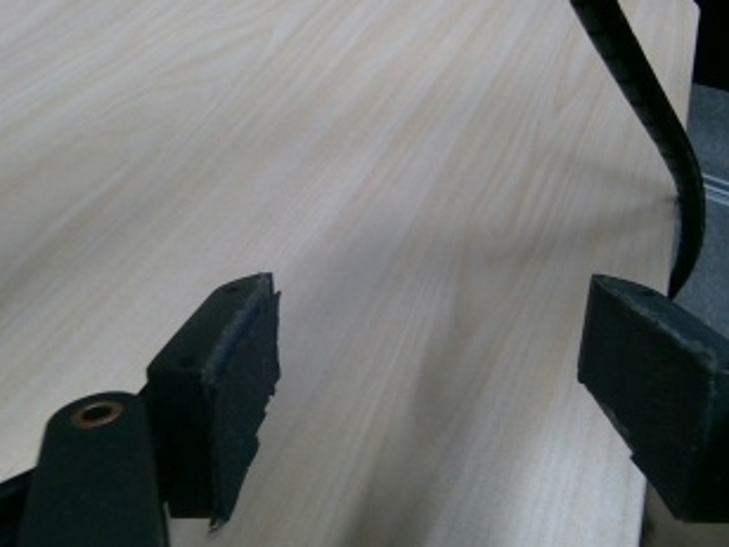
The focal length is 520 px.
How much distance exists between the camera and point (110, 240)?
0.660ft

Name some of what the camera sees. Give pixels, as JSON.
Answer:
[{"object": "ribbed black cable", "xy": [644, 100]}]

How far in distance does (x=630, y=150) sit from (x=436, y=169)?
0.10 meters

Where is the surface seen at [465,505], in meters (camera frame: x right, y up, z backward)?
(0.030, -0.068, -0.149)

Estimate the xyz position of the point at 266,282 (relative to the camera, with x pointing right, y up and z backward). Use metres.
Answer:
(-0.019, -0.002, -0.099)

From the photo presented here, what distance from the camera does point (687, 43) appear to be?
1.056ft

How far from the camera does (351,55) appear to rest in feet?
0.94

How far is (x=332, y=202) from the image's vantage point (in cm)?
21.9

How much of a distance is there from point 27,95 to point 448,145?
20.2cm

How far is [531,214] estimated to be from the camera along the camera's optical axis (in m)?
0.22

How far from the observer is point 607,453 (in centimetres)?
16.0

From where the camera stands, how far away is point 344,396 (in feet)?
0.55

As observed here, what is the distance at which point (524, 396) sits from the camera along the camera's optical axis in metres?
0.17

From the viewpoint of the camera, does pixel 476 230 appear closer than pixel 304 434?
No

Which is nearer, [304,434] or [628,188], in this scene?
[304,434]

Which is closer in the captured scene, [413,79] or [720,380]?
[720,380]

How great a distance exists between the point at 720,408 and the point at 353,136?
0.20 m

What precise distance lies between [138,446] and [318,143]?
0.648ft
